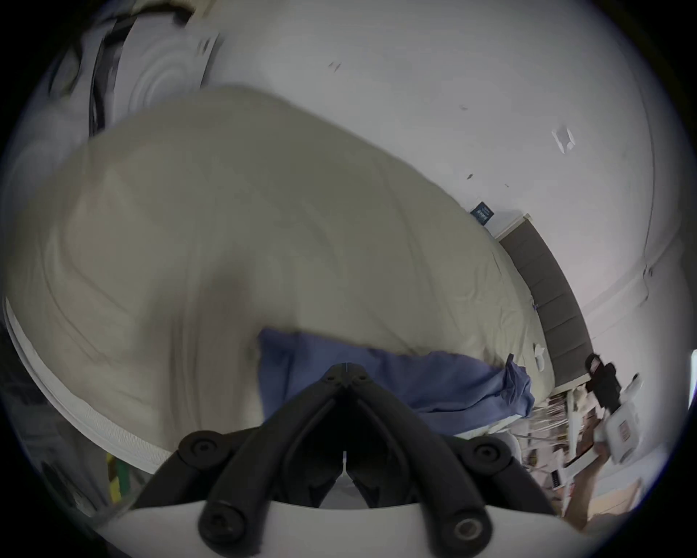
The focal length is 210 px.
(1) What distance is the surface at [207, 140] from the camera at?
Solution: Around 27.8 centimeters.
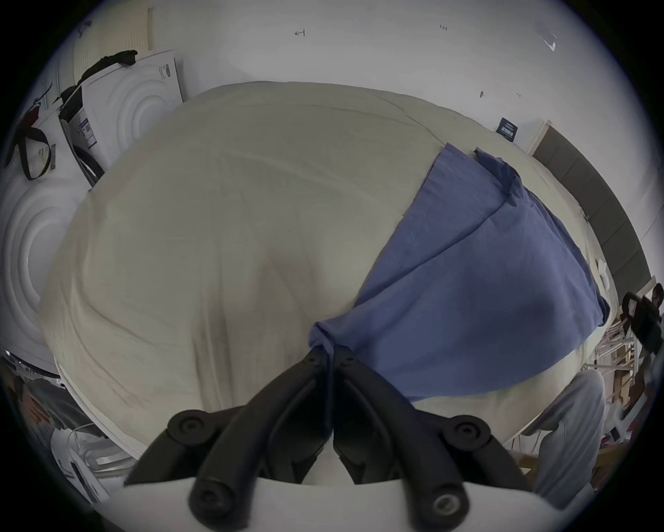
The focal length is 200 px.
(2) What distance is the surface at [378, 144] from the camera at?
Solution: Around 26.0 centimeters.
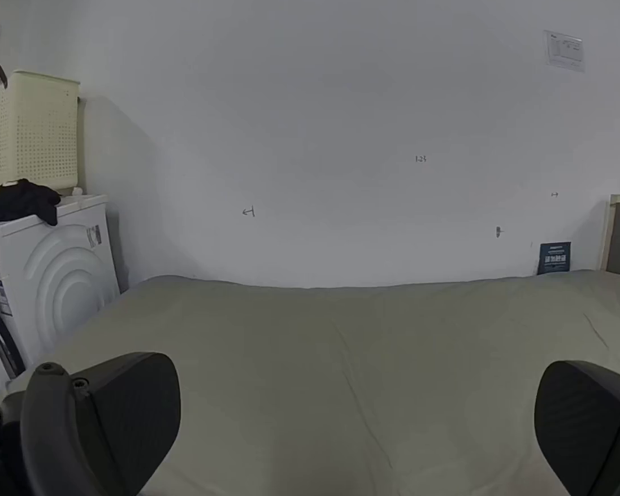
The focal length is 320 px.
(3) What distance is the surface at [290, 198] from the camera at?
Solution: Around 116.7 centimeters.
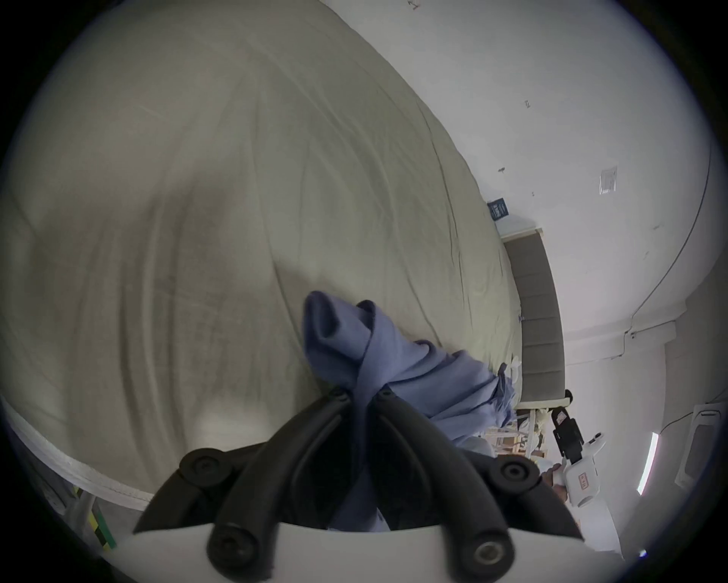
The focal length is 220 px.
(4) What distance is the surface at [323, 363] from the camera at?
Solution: Around 11.2 centimeters.
